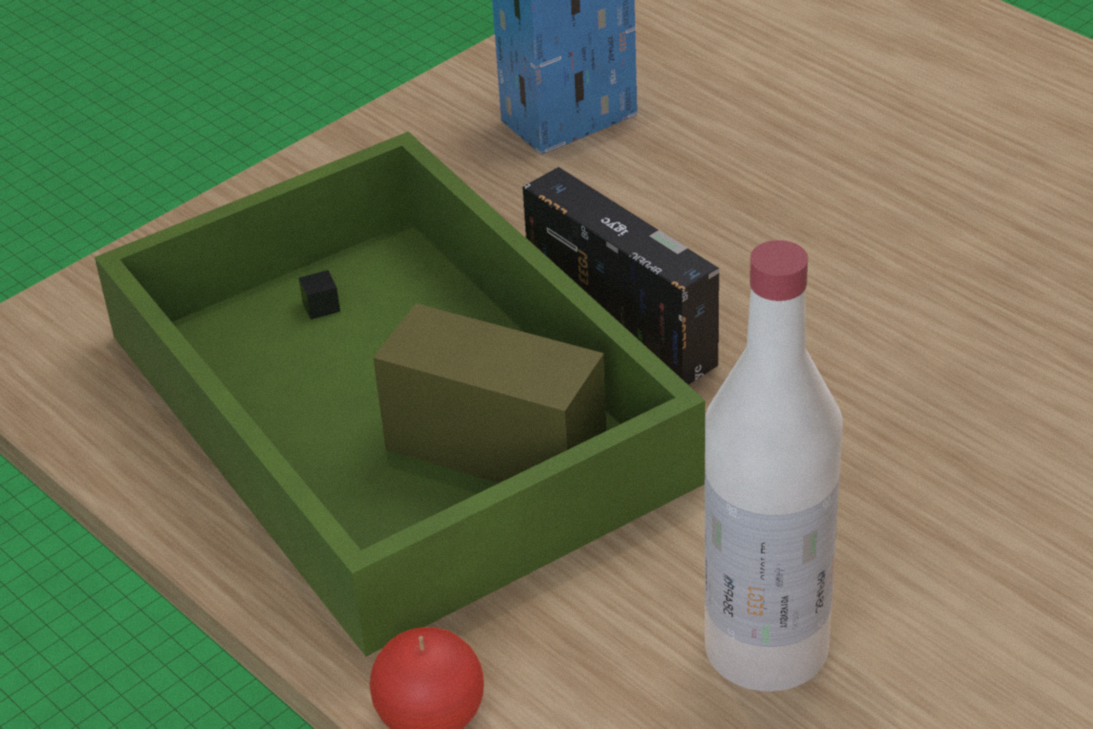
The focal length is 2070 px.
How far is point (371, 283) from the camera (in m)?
1.556
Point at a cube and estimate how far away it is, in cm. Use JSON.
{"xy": [319, 294], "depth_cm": 151.6}
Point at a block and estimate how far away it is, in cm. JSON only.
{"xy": [485, 394], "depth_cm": 133.7}
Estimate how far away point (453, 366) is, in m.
1.352
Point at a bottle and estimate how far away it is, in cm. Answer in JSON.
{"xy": [771, 492], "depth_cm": 113.5}
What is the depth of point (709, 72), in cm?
175.6
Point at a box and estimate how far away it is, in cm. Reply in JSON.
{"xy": [628, 270], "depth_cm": 143.5}
